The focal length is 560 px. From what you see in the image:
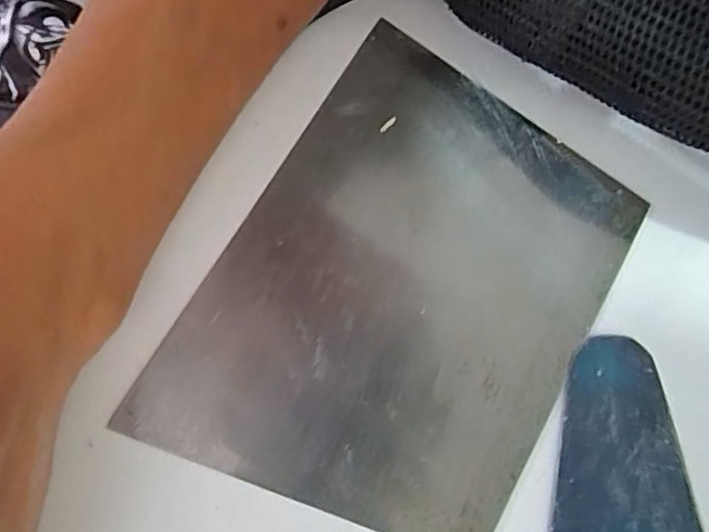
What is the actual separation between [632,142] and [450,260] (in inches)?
2.63

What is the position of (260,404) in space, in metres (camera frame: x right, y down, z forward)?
(-0.025, 0.037, 0.147)

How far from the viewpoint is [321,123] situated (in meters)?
0.171

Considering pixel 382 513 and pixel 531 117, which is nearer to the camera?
pixel 382 513

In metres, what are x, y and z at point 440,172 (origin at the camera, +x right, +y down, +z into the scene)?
(0.025, -0.028, 0.168)

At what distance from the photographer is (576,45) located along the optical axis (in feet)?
0.463

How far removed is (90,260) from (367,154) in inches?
3.22

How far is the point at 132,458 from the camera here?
5.67 inches

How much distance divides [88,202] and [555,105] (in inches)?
5.28

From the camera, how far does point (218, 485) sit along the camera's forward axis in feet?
0.463

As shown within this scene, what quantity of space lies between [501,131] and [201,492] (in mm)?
132

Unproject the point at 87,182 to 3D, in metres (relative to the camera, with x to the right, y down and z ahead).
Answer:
(-0.059, -0.018, 0.124)

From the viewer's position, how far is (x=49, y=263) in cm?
12.1

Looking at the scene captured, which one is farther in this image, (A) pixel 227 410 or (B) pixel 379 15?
(B) pixel 379 15

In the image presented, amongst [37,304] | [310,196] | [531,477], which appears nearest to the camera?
[37,304]

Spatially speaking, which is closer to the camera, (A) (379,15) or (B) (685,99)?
(B) (685,99)

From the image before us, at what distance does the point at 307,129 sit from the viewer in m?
0.171

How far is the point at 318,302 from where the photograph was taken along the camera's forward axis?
0.156 meters

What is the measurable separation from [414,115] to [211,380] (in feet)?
0.321

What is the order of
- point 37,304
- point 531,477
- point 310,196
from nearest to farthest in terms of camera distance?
point 37,304 → point 531,477 → point 310,196

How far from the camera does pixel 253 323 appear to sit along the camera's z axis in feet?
0.503

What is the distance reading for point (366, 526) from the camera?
0.453 feet

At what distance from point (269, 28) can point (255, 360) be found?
0.088m
